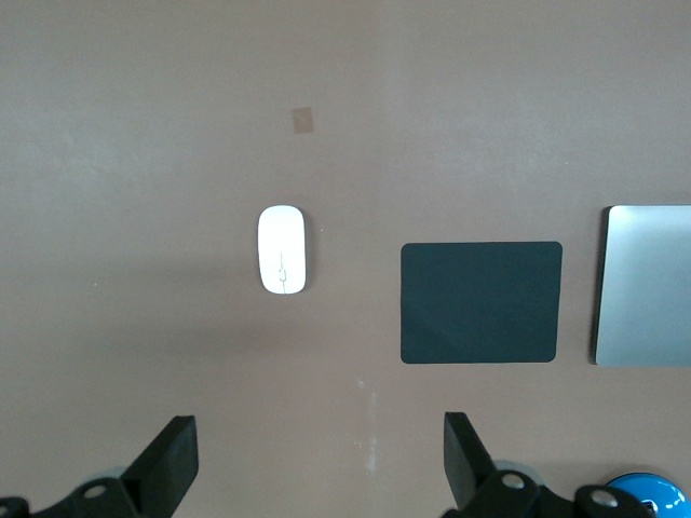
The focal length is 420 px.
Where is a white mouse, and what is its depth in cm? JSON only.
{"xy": [282, 221], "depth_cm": 52.3}
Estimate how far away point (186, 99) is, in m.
0.511
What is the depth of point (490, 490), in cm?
10.1
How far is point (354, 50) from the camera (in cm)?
49.8
